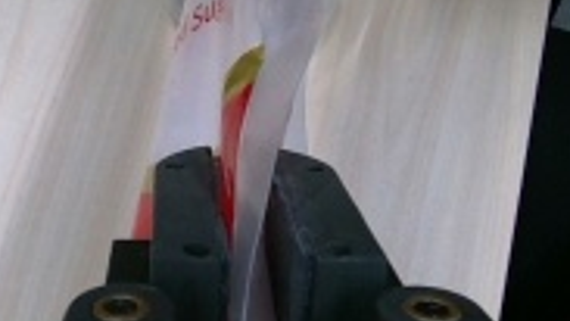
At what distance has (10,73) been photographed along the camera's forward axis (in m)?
0.313

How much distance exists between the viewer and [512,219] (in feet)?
1.085

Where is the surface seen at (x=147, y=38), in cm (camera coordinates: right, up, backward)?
(-6.8, 6.0, -33.0)

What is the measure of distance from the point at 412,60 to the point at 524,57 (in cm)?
5.8

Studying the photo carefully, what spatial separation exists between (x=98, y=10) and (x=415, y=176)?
0.572 feet

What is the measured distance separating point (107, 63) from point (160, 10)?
0.128ft

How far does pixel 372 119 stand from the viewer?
13.24 inches

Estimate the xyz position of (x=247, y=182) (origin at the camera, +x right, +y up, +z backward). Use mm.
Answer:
(-6, -3, -99)

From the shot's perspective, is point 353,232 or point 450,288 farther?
point 450,288

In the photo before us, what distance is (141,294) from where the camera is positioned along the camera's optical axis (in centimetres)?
7.5

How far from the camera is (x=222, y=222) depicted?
0.312 feet

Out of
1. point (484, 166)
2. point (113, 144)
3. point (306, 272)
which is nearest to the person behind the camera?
point (306, 272)

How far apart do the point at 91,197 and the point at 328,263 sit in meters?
0.236

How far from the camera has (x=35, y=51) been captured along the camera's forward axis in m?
0.318

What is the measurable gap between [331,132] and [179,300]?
0.252 metres

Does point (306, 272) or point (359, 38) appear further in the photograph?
point (359, 38)

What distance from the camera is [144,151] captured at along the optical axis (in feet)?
1.021

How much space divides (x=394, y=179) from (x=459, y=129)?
0.043 meters

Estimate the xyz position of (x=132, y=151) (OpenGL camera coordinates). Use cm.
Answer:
(-7.2, 0.4, -31.0)

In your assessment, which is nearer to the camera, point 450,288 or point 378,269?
point 378,269

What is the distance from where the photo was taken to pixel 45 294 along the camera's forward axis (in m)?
0.281

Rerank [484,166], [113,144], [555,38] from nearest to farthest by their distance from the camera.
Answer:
[113,144] → [484,166] → [555,38]

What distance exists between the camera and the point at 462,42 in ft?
1.180
